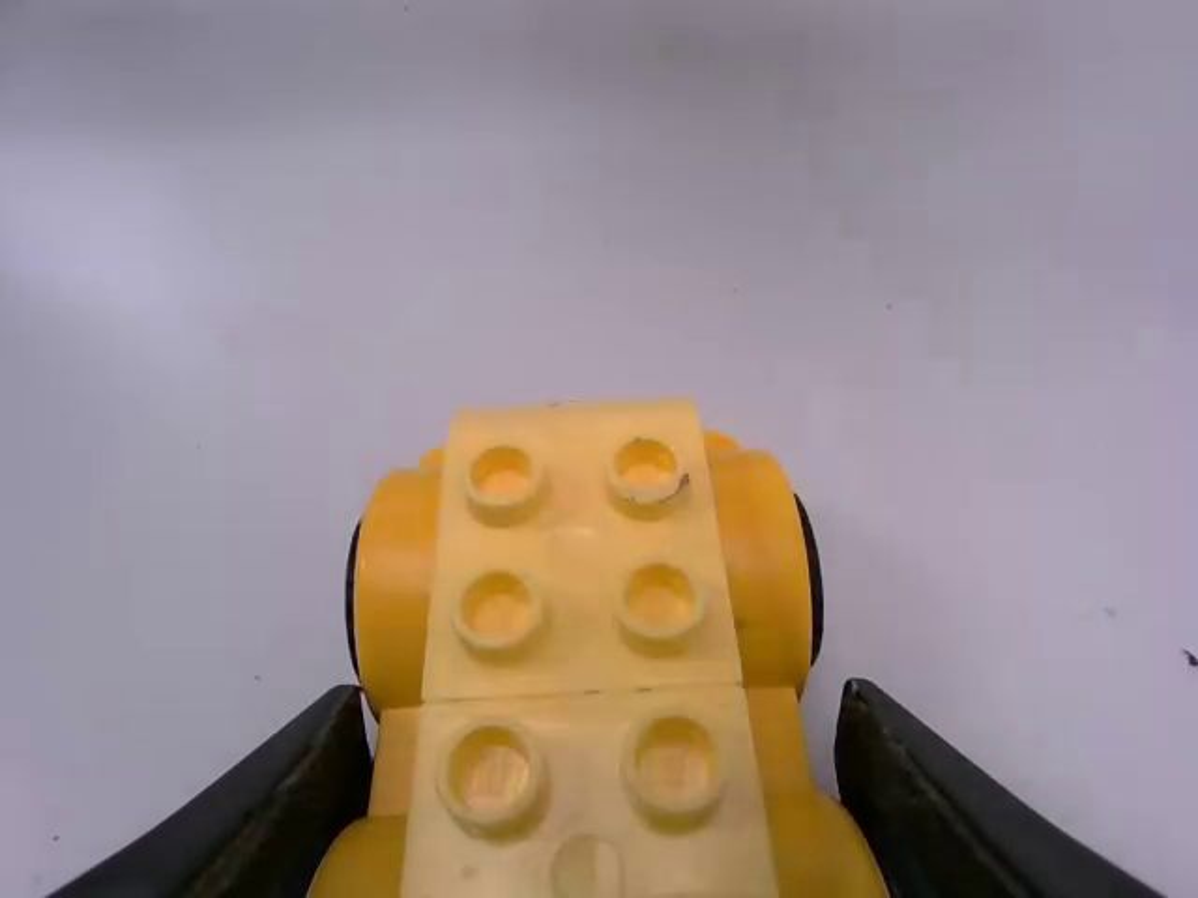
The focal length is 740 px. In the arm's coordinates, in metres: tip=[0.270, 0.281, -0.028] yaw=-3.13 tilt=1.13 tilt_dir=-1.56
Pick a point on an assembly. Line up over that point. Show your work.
Assembly: at (584, 618)
Spot straight below the gripper: (606, 726)
Gap right in the picture ~ -0.002 m
Gap up in the picture ~ 0.000 m
Picture right, in the arm's axes = (cos(yaw), sin(yaw)) = (cos(-3.13), sin(-3.13)) = (-1.000, -0.012)
Picture up, in the arm's axes = (-sin(yaw), cos(yaw)) = (0.012, -1.000)
Move = gap right * picture right + gap up * picture up = -0.002 * (-1.000, -0.012) + 0.000 * (0.012, -1.000) = (0.002, 0.000) m
New position = tip + move = (0.270, 0.281) + (0.002, 0.000) = (0.272, 0.281) m
Length of the move = sqrt(0.002**2 + 0.000**2) = 0.002 m
Lined up before the move (within 0.02 m)? 0.002 < 0.02, so yes
